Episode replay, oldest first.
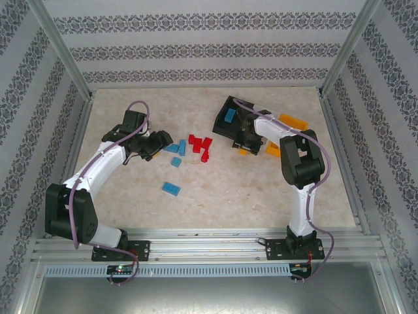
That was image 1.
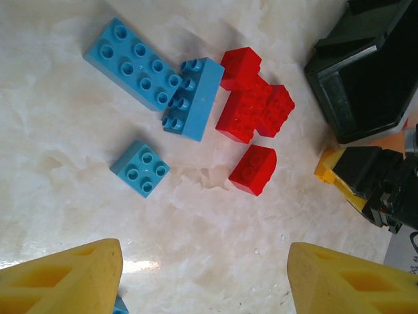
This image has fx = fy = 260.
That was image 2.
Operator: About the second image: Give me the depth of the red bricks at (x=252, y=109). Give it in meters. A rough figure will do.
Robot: 0.25 metres
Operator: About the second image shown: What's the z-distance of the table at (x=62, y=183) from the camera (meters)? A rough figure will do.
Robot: 0.19 metres
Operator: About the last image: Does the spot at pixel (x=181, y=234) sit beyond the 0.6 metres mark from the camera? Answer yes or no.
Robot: No
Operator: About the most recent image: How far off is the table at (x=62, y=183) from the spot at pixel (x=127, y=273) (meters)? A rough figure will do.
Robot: 0.10 metres
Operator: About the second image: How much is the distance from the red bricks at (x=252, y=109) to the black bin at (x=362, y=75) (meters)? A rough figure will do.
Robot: 0.23 metres
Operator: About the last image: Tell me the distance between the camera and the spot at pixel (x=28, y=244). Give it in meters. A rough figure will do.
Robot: 0.18 metres
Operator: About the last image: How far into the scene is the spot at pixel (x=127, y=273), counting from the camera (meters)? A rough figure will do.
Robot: 0.23 metres
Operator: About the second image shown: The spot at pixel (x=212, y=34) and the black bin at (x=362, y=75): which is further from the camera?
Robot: The black bin at (x=362, y=75)
